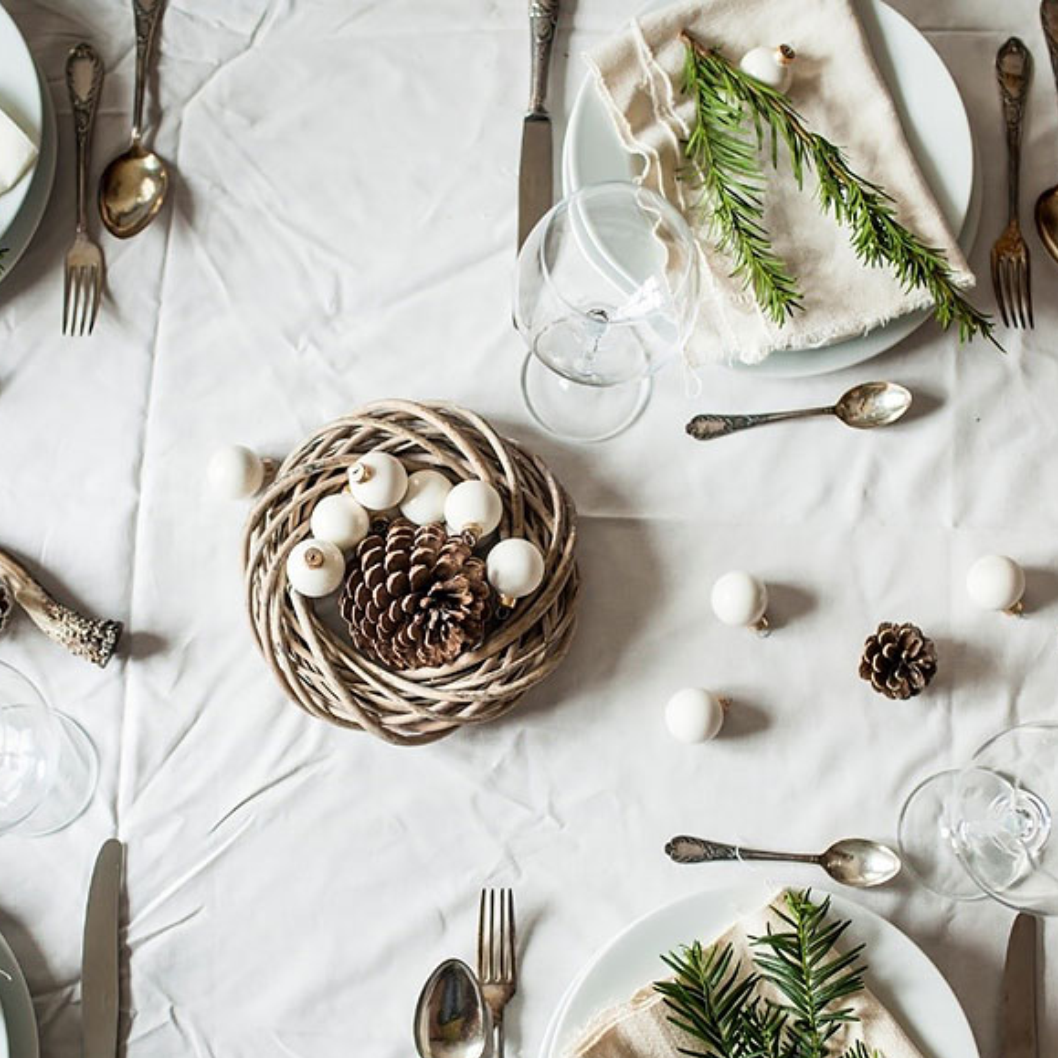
What's the distance to the silver fork at (496, 998) from the camera position?
(a) 63.4 centimetres
(b) 106.7 centimetres
b
Give the depth of the woven willow wreath at (335, 655) relative to the camera.
(a) 55.2 centimetres
(b) 29.4 centimetres
(c) 103.8 centimetres
(d) 195.2 centimetres
c
How much distance lies between the silver spoon at (835, 859) and the stemmed glass at (1036, 821), point to point?
(a) 11.5 centimetres
(b) 24.2 centimetres
(c) 2.6 centimetres
(d) 5.5 centimetres
a
What depth would a depth sensor at the camera report for the stemmed glass at (1036, 821)?
(a) 903.1 centimetres
(b) 438.2 centimetres
(c) 103.2 centimetres
(d) 212.6 centimetres
c
Find the distance between the spot at pixel (276, 95) and the spot at pixel (430, 602).
(a) 36.3 centimetres
(b) 145.1 centimetres
(c) 72.6 centimetres
(d) 18.2 centimetres
a
Please tell me the depth of the spot at pixel (227, 708) as seen from the camera.
(a) 109.9 centimetres
(b) 57.5 centimetres
a
Determine the distance from the woven willow wreath at (335, 655) to the silver fork at (496, 998).
(a) 12.4 centimetres
(b) 22.3 centimetres
b
Need depth of the silver spoon at (835, 859) from the camera.
(a) 106.9 centimetres
(b) 51.5 centimetres
a
